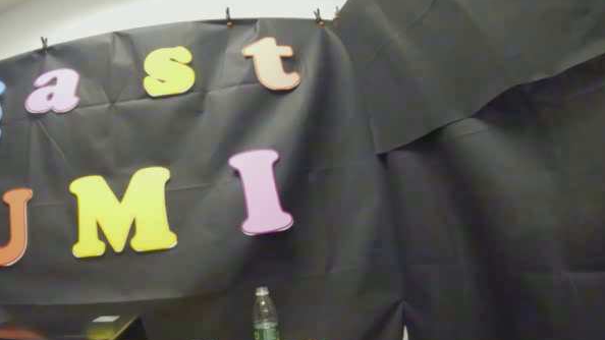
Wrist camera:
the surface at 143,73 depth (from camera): 116.2 cm.
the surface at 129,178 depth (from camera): 98.8 cm.
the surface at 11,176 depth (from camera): 86.3 cm.
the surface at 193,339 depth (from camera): 83.9 cm.
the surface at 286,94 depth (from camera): 123.2 cm.
